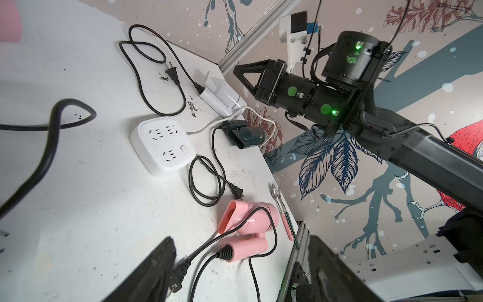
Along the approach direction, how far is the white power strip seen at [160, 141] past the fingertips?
Roughly 20.8 cm.

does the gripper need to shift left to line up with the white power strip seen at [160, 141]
Yes.

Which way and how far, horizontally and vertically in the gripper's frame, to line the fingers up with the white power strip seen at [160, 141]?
Left 14.0 cm / down 3.6 cm.

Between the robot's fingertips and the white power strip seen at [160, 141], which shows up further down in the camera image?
The robot's fingertips.

